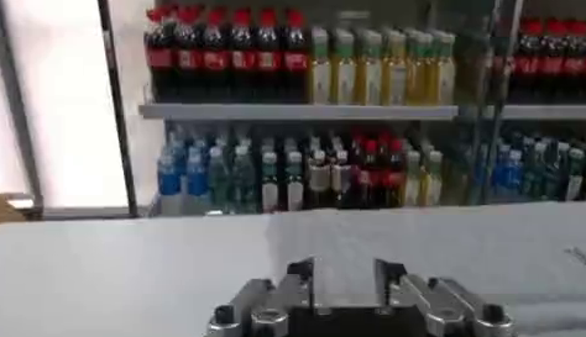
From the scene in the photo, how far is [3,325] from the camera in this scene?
0.881ft

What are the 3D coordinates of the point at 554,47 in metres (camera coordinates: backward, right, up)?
(-1.139, 0.768, 0.356)

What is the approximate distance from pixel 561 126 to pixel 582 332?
1.396m

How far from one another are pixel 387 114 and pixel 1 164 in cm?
166.5

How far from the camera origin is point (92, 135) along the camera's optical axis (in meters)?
1.806

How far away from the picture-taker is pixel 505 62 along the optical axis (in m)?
0.982

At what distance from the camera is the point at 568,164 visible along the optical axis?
125.2 centimetres

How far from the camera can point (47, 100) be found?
174.0 centimetres

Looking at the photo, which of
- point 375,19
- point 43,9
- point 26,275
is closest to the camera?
point 26,275

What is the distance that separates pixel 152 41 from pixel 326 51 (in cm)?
45.6

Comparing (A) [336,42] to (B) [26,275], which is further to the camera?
(A) [336,42]

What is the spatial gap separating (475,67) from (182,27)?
2.576 feet

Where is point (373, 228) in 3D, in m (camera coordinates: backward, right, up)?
(-0.378, 0.076, -0.057)

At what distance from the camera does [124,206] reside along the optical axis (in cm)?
192.9

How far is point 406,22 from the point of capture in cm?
142.2

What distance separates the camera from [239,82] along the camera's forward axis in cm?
112.5

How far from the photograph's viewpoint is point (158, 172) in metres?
1.186

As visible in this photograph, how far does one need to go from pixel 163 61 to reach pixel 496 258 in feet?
3.198

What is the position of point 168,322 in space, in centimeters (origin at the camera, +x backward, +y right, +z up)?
(-26.9, -8.0, -10.0)

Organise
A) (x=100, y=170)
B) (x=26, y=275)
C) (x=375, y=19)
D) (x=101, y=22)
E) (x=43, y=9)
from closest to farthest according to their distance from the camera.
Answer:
(x=26, y=275) → (x=101, y=22) → (x=375, y=19) → (x=43, y=9) → (x=100, y=170)

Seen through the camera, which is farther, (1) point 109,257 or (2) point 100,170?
(2) point 100,170

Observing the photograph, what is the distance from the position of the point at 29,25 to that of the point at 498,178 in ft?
5.924
